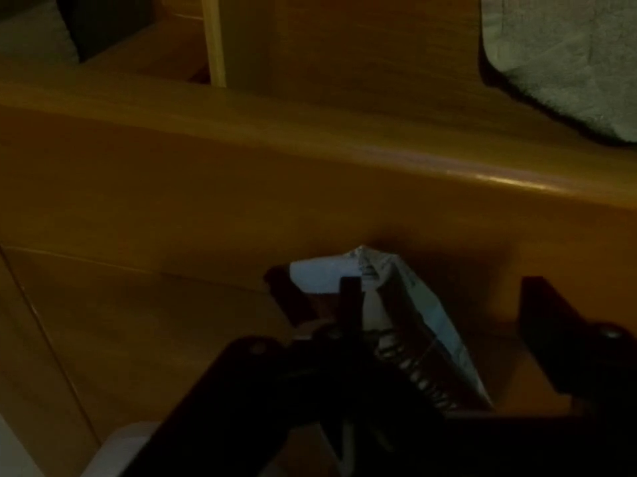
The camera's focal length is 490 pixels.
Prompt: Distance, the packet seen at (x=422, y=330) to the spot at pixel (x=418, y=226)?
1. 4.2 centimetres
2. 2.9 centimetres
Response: 1.

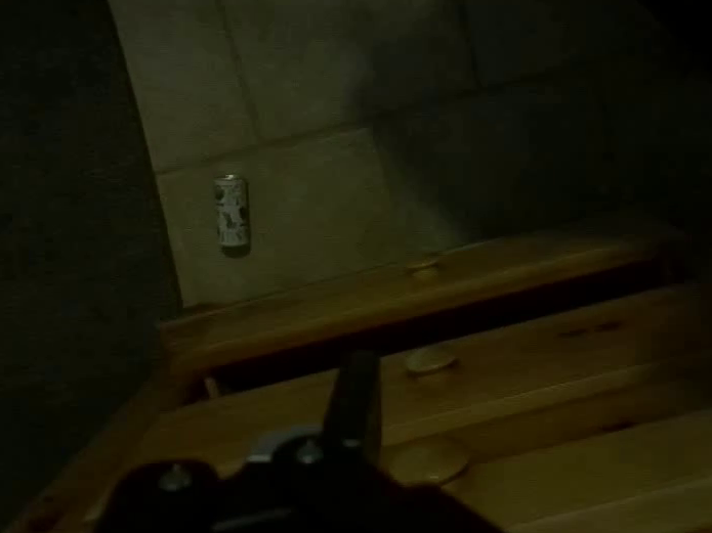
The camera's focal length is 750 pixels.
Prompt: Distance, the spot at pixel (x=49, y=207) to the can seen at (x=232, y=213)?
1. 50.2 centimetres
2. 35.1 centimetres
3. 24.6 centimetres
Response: 3.

